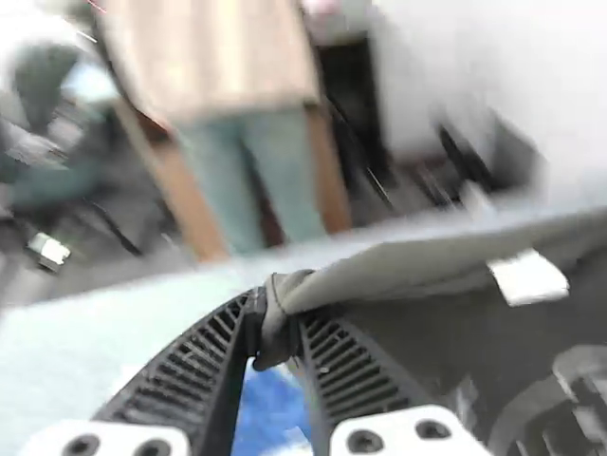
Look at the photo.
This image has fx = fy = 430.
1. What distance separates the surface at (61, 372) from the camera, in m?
0.612 m
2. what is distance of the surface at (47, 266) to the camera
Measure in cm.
224.5 cm
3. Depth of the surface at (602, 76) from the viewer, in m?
1.014 m
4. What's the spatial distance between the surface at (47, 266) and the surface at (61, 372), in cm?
188.5 cm
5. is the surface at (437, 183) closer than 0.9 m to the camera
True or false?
false
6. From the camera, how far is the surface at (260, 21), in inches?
34.6 in
